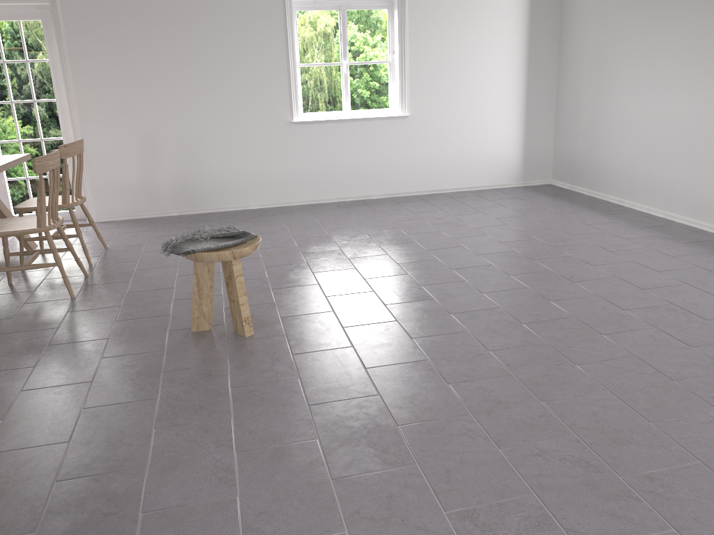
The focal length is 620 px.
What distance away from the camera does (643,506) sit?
1.88 metres

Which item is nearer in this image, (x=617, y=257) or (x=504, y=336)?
(x=504, y=336)

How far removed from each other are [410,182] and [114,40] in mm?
3213

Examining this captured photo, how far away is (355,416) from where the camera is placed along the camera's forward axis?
2.43 m

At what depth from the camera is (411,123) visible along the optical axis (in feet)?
21.4

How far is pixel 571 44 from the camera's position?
6430 mm

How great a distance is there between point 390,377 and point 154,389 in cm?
104

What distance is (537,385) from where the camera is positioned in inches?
103

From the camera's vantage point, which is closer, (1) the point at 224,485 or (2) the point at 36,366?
(1) the point at 224,485

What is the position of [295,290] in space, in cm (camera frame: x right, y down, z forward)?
(-39, 14, 391)

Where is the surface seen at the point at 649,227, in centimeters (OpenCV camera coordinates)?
(239, -33, 504)

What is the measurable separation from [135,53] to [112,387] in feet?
13.2

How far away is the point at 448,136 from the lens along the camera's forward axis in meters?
6.66

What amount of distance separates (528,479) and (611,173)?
15.4 feet

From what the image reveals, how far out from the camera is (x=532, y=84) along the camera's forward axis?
6.71m

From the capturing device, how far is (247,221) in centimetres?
583

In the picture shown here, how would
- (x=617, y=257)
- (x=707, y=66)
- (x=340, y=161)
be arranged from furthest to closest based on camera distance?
(x=340, y=161), (x=707, y=66), (x=617, y=257)

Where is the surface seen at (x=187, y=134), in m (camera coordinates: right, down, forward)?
(-1.66, -1.31, 6.05)

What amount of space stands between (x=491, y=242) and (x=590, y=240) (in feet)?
2.44

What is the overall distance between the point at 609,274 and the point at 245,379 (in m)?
2.47

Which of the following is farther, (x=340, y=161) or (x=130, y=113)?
(x=340, y=161)

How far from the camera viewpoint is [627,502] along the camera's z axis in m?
1.90

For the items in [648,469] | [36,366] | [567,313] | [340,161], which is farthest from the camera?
[340,161]
